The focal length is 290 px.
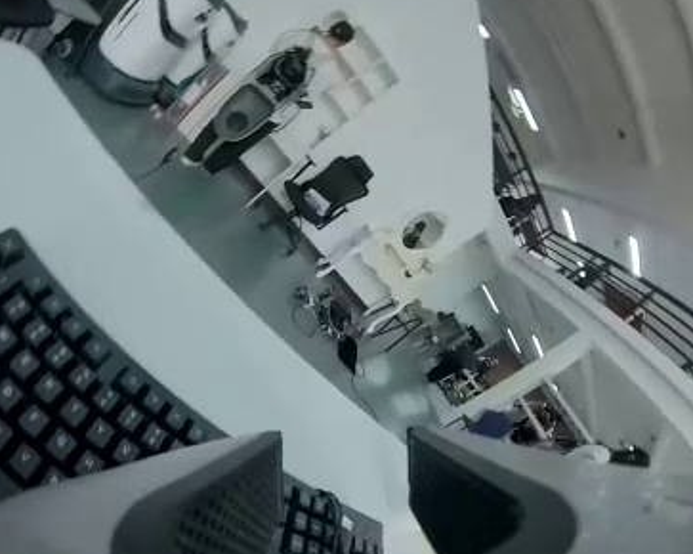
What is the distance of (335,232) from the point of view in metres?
3.201

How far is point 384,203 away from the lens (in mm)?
3093

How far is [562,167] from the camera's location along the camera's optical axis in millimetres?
5744

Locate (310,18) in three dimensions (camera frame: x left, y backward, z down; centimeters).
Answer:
(32.7, -219.6, -246.8)

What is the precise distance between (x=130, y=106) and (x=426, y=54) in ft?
8.781

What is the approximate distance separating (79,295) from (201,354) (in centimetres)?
13.5

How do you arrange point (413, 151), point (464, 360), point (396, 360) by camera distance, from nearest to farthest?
point (413, 151) < point (396, 360) < point (464, 360)

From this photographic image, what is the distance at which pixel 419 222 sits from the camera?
3314mm

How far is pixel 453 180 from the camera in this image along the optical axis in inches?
118.93

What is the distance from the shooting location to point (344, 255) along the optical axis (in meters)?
2.936

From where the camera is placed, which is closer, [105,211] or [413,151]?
[105,211]

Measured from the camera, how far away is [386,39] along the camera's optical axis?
2.326 metres

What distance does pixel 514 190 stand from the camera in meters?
4.626

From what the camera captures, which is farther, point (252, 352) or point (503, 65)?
point (503, 65)

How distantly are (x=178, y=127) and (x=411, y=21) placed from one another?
2.416m

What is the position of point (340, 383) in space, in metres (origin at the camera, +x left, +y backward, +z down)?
(0.041, -2.081, 0.798)

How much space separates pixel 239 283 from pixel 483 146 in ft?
9.433
